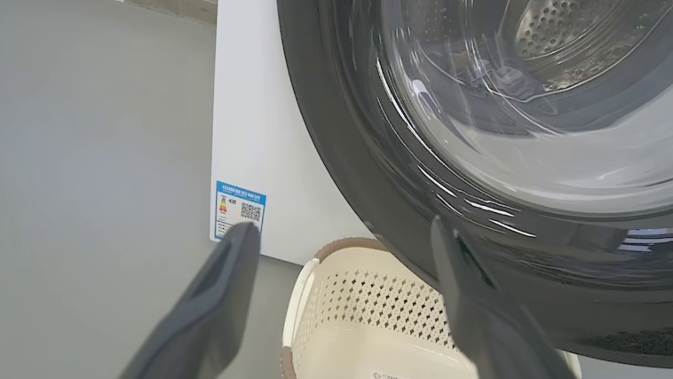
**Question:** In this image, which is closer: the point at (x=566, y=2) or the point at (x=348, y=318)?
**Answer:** the point at (x=566, y=2)

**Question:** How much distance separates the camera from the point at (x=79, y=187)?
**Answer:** about 66 centimeters

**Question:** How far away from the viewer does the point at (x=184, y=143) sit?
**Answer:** about 77 centimeters

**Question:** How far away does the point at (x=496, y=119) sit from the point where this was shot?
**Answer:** about 44 centimeters

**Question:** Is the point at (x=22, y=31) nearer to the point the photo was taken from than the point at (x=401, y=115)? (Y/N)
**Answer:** N

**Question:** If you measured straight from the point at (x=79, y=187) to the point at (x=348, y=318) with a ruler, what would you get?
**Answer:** about 44 centimeters

